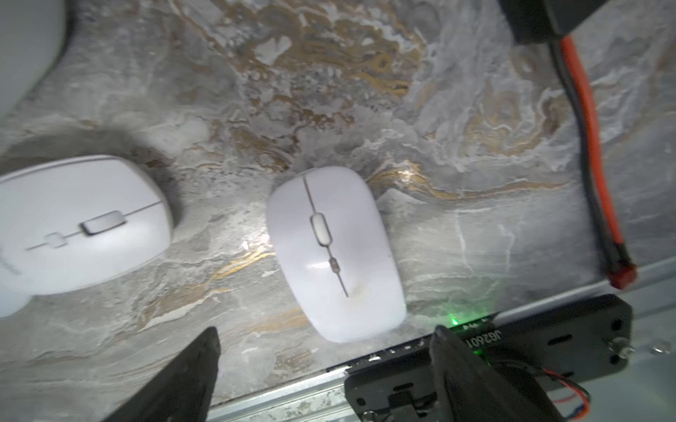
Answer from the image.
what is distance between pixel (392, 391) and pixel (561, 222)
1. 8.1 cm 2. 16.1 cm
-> 2
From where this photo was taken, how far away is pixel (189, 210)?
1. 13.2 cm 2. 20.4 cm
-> 1
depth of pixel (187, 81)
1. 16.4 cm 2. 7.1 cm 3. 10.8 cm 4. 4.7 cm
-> 3
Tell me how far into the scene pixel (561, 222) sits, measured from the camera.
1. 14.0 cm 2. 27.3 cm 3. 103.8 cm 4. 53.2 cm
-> 1
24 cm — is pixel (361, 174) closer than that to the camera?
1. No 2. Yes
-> 2
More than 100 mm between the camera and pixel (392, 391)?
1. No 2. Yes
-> 2
